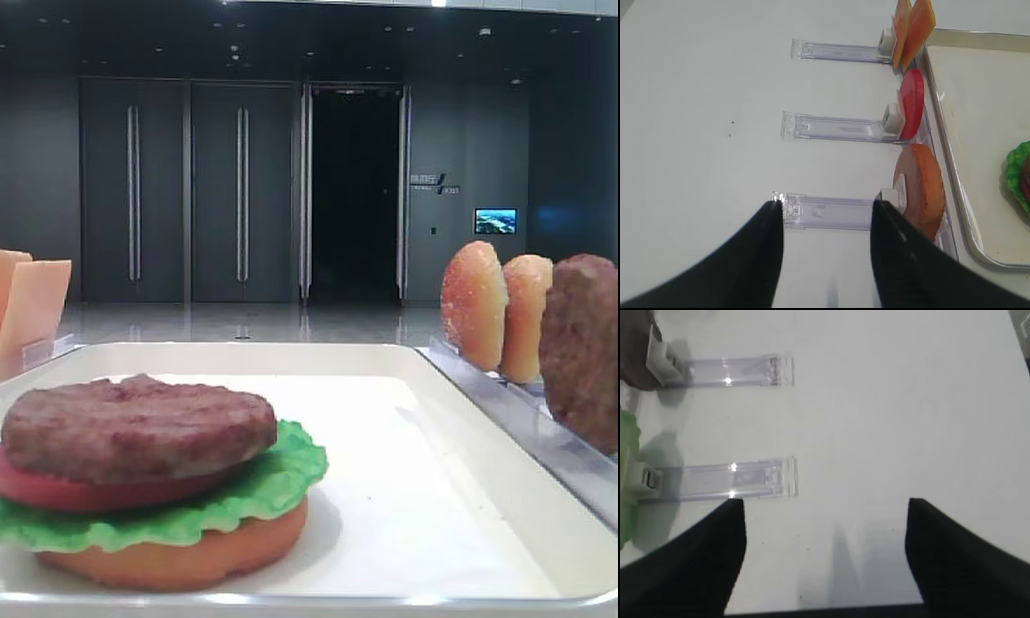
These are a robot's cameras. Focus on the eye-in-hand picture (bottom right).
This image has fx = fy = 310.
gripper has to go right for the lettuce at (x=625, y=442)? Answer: no
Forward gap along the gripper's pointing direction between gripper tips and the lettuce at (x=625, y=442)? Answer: 0.150 metres
